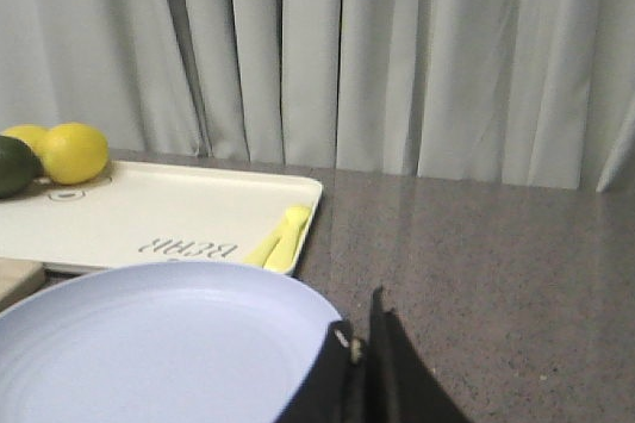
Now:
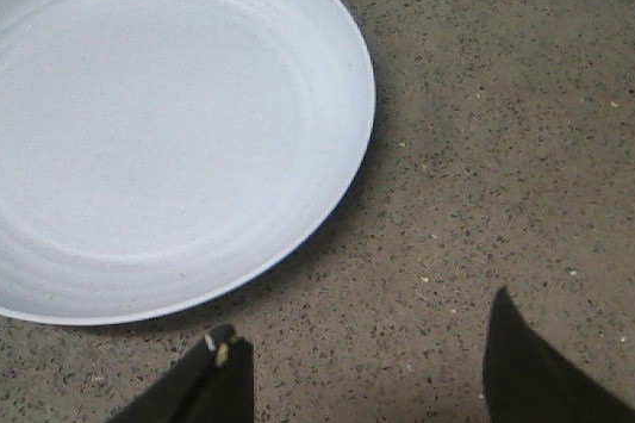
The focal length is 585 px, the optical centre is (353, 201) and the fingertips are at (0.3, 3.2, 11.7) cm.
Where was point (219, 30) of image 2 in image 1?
[230, 326]
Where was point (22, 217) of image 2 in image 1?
out of view
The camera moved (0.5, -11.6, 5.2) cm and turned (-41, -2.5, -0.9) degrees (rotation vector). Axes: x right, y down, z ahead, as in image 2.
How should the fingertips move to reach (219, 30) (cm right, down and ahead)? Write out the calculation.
Match in image 1: (230, 326)
Lens distortion: small
With the camera's turn undone = (230, 326) rotated by (41, 2.5, 0.9) degrees = (246, -124)
Parallax in y = -124 - 30 = -154 px
Pixels from centre = -124 - 201 = -325 px
Depth = (focal length * move down - pixels from centre * move ahead) / parallax = (585 * (-11.6) - (-325) * 5.2) / (-154) = (-6786 - (-1690)) / (-154) = -5096 / (-154) = 33.1 cm
Right of the camera = (x - centre x) * depth / focal length = (219 - 353) * 33.1 / 585 = -7.6 cm
Down from the camera = (y - centre y) * depth / focal length = (30 - 201) * 33.1 / 585 = -9.7 cm
From the fingertips = (right, down, depth) - fingertips = (-7.6, -9.7, 33.1) - (0.3, 3.2, 11.7) = (-7.9, -12.9, 21.4) cm
Would closing now pinch that exact spot? no
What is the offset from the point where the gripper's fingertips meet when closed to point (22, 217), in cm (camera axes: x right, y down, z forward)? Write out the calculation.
Match in image 1: out of view, so can't triangulate
Depth by eye: about 27.2 cm
Right of the camera: about -15.2 cm
Down from the camera: about 0.7 cm
From the fingertips = (right, down, depth) - fingertips = (-15.2, 0.7, 27.2) - (0.3, 3.2, 11.7) = (-15.5, -2.5, 15.5) cm
Would closing now pinch that exact spot? no
